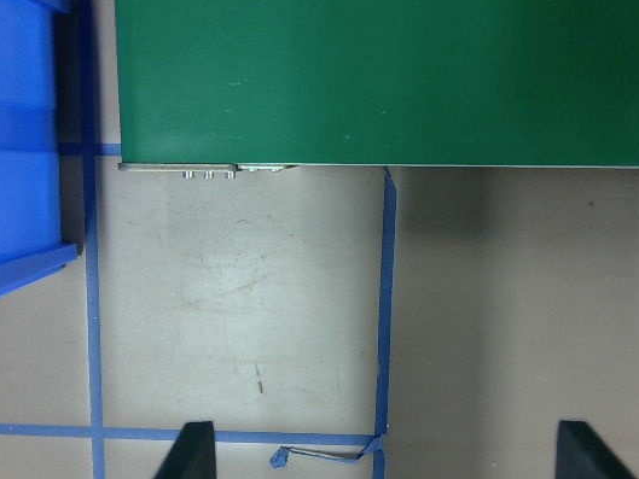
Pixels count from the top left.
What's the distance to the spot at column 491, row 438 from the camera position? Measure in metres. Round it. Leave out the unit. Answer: 0.47
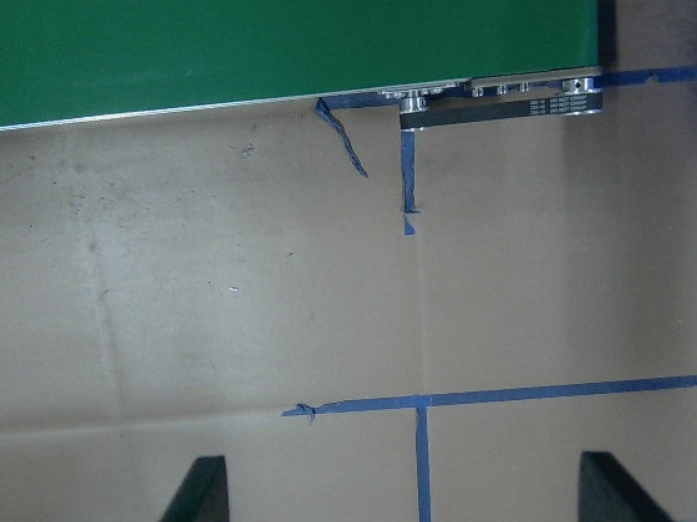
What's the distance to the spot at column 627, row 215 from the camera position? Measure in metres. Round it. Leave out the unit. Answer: 0.44
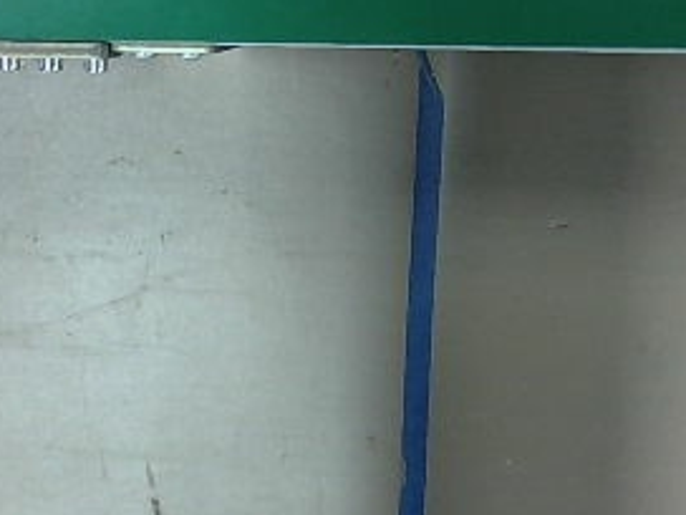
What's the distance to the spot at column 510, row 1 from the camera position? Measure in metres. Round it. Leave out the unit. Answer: 0.36
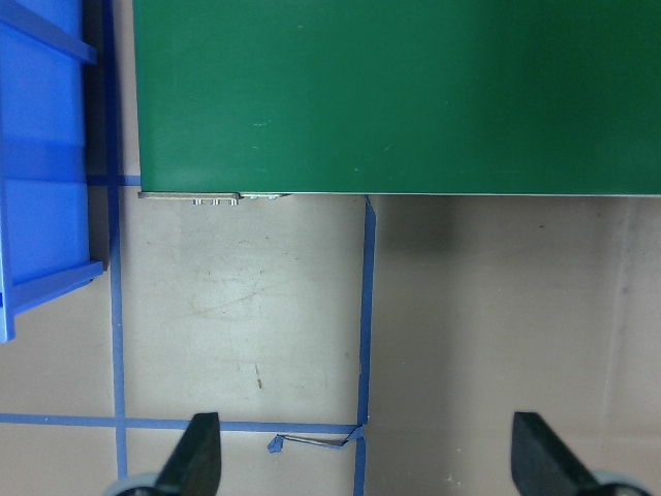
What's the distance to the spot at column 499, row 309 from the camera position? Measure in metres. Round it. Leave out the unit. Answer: 0.46
